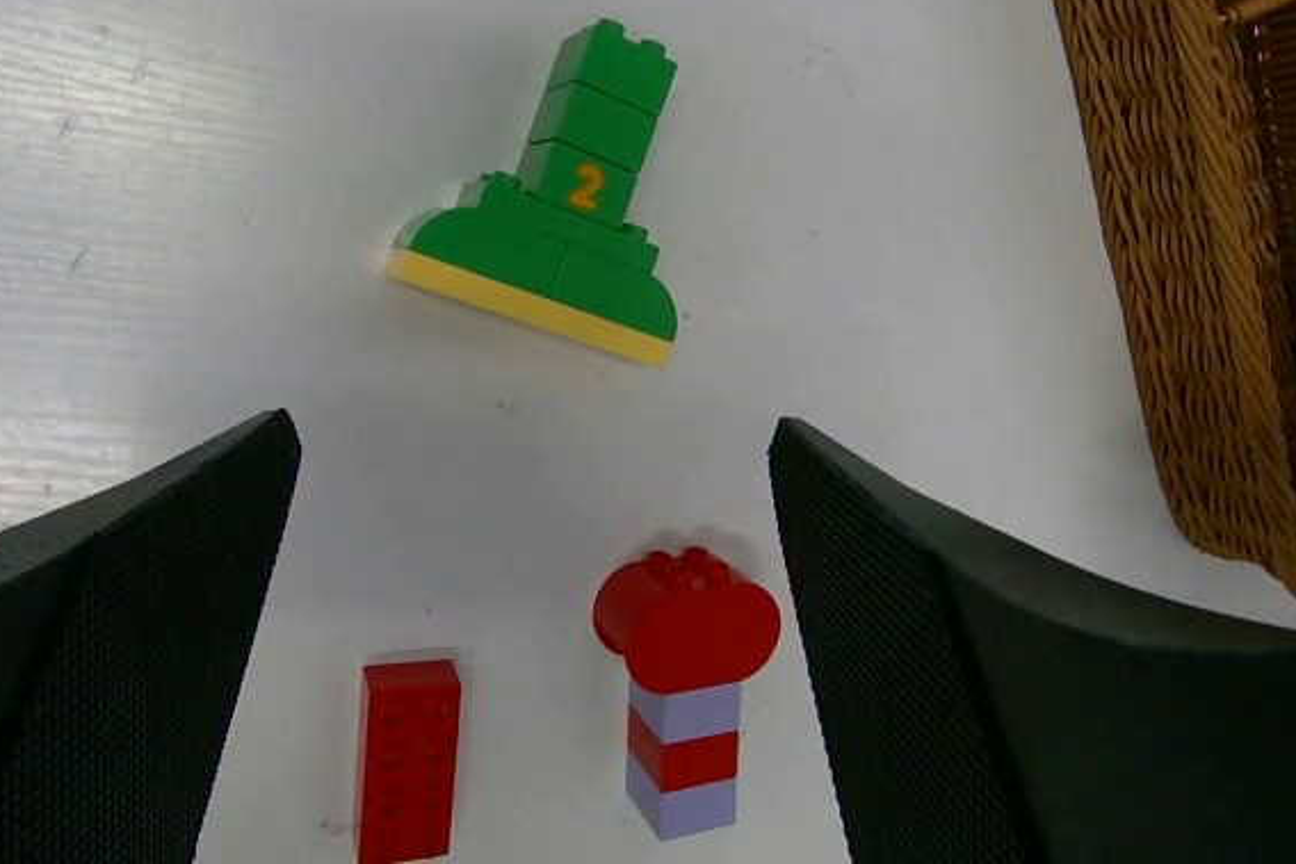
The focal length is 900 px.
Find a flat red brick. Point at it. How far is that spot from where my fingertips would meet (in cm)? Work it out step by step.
Where the fingertips would meet: at (529, 429), depth ≈ 14.9 cm
Flat red brick: at (409, 755), depth ≈ 29.7 cm
Forward = object depth − fingertip depth = 29.7 − 14.9 = 14.8 cm
Right of the fingertips ≈ -4.6 cm
Down from the fingertips ≈ 12.7 cm
Straight-line distance = √(forward² + right² + down²) = √(14.8² + (-4.6)² + 12.7²) = 20.0 cm
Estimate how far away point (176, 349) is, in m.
0.276
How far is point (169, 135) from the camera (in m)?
0.268
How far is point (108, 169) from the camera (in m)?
0.264
